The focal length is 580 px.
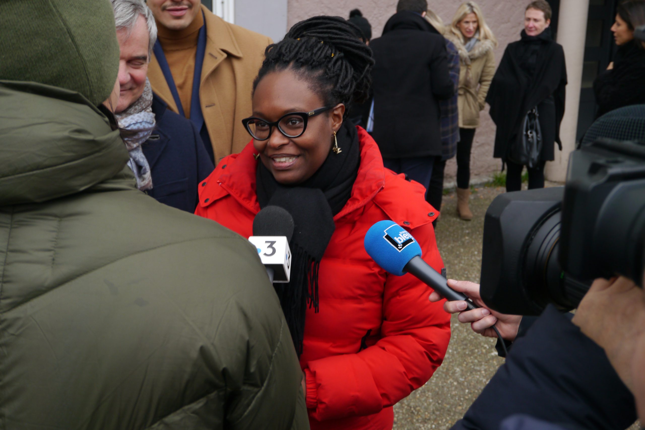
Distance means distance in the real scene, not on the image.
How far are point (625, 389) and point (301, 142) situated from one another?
121cm

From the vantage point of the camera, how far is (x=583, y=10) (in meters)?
6.46

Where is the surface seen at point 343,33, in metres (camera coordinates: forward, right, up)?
(1.99, 0.07, 0.63)

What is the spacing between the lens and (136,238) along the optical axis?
951 millimetres

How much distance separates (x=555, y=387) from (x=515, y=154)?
14.8ft

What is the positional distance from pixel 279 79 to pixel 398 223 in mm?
592

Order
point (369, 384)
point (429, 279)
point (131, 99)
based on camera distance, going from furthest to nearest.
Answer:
point (131, 99)
point (369, 384)
point (429, 279)

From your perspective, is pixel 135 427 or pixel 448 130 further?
pixel 448 130

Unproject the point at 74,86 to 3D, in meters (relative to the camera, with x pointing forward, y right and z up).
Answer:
(0.98, -0.42, 0.22)

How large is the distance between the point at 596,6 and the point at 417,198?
6.83m

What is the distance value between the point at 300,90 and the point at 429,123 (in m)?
2.88

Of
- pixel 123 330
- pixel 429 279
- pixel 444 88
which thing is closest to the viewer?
pixel 123 330

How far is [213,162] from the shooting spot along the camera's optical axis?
2809mm

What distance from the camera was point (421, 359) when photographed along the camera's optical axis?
177 cm

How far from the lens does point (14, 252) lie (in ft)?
2.95

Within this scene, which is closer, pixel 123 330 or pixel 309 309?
pixel 123 330

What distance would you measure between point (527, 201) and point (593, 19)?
7.40 m

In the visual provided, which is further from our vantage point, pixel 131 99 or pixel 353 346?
pixel 131 99

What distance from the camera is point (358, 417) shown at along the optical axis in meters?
1.84

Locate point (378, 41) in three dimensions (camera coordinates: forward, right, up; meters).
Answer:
(4.53, 0.44, 1.36)

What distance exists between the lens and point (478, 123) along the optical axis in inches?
220

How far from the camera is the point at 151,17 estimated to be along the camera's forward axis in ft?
7.56

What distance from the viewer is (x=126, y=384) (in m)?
0.91
